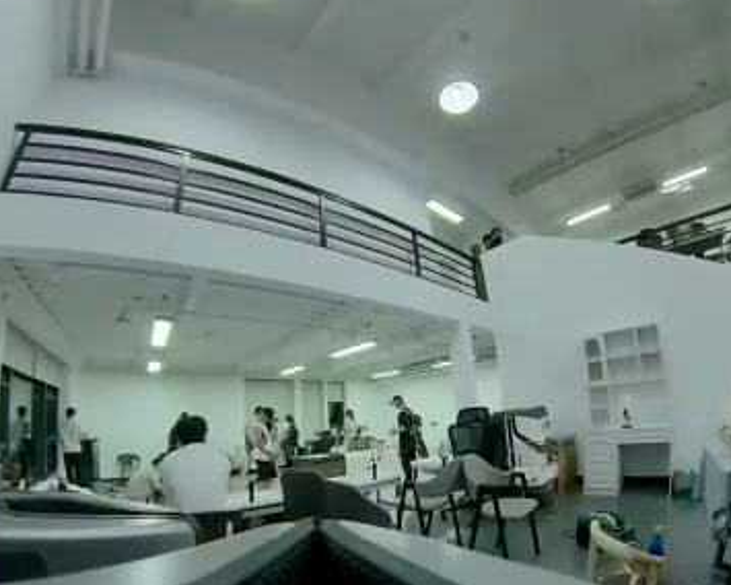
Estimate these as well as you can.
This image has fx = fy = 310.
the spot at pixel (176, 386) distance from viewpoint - 5601 millimeters
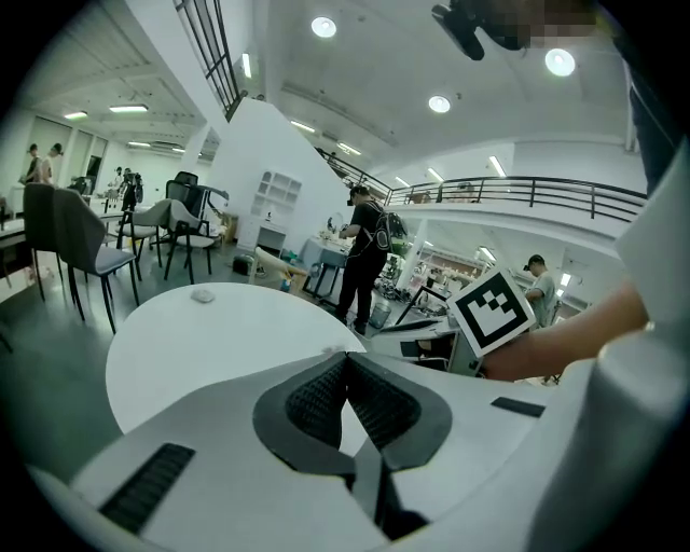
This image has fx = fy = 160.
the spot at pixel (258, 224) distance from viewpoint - 3351 millimeters
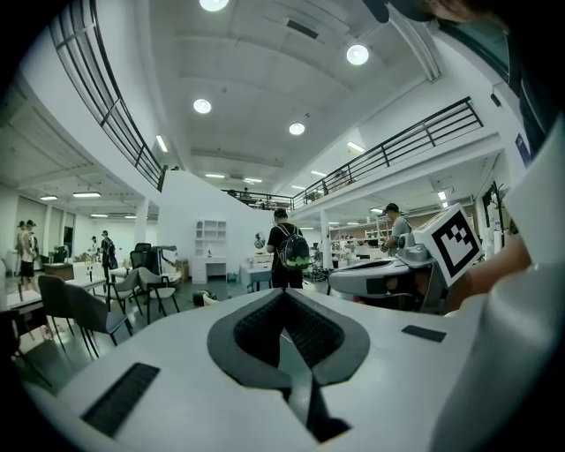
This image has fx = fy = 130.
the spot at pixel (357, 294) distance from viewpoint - 135 millimeters
